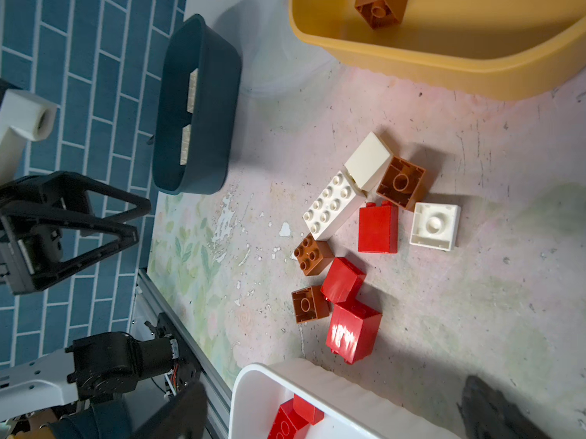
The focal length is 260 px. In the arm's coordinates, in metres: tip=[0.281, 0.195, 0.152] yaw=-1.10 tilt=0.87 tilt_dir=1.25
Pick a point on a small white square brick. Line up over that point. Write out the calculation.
Small white square brick: at (434, 225)
Going straight down, the gripper lands at: (445, 326)
Offset right in the picture ≈ -0.002 m
Offset up in the picture ≈ 0.073 m
Picture right, in the arm's axes = (cos(yaw), sin(yaw)) = (cos(-1.10), sin(-1.10)) = (0.454, -0.891)
Picture up, in the arm's axes = (-sin(yaw), cos(yaw)) = (0.891, 0.454)
Move = offset right * picture right + offset up * picture up = -0.002 * (0.454, -0.891) + 0.073 * (0.891, 0.454) = (0.064, 0.035) m
Goal = tip + move = (0.281, 0.195) + (0.064, 0.035) = (0.345, 0.230) m
Length of the move = sqrt(0.064^2 + 0.035^2) = 0.073 m
Already lined up (within 0.02 m)? 0.073 >= 0.02, so no
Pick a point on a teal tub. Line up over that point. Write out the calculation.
Teal tub: at (201, 99)
Going straight down, the gripper lands at: (445, 326)
Offset right in the picture ≈ -0.292 m
Offset up in the picture ≈ 0.260 m
Picture right, in the arm's axes = (cos(yaw), sin(yaw)) = (cos(-1.10), sin(-1.10)) = (0.454, -0.891)
Picture up, in the arm's axes = (-sin(yaw), cos(yaw)) = (0.891, 0.454)
Move = offset right * picture right + offset up * picture up = -0.292 * (0.454, -0.891) + 0.260 * (0.891, 0.454) = (0.099, 0.378) m
Goal = tip + move = (0.281, 0.195) + (0.099, 0.378) = (0.380, 0.573) m
Length of the move = sqrt(0.099^2 + 0.378^2) = 0.391 m
Already lined up (within 0.02 m)? 0.391 >= 0.02, so no
